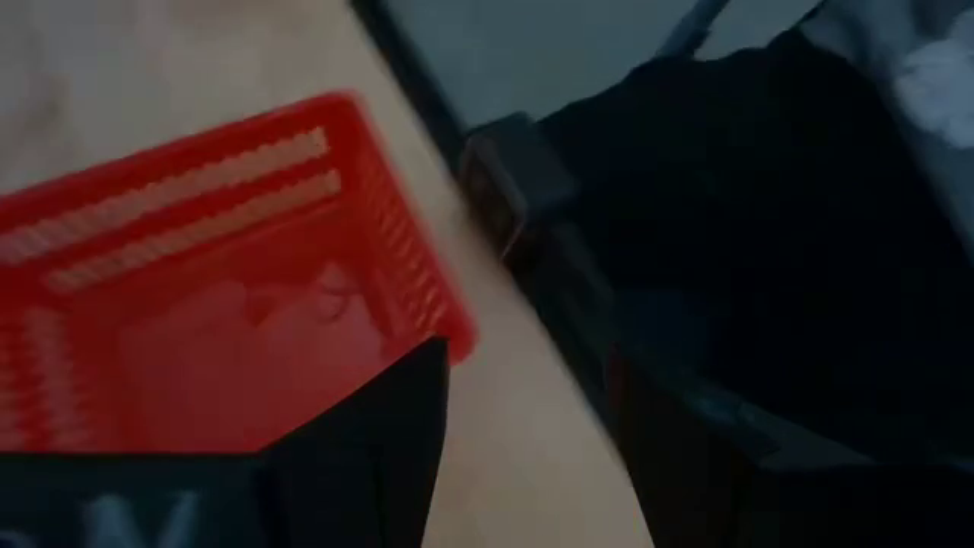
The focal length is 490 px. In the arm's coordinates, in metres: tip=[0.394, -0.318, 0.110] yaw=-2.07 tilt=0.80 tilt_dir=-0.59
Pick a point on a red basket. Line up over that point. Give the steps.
Red basket: pixel (224, 282)
Spot straight below the gripper: (492, 436)
Offset right in the image ≈ -0.118 m
Offset up in the image ≈ 0.062 m
Image right, in the arm's axes = (cos(yaw), sin(yaw)) = (cos(-2.07), sin(-2.07)) = (-0.479, -0.878)
Image up, in the arm's axes = (-sin(yaw), cos(yaw)) = (0.878, -0.479)
Move = offset right × image right + offset up × image up = -0.118 × (-0.479, -0.878) + 0.062 × (0.878, -0.479) = (0.111, 0.074) m
Target = tip + move = (0.394, -0.318) + (0.111, 0.074) = (0.505, -0.244) m
Length of the move = √(0.111² + 0.074²) = 0.133 m
Lined up already (within 0.02 m)? 0.133 ≥ 0.02, so no
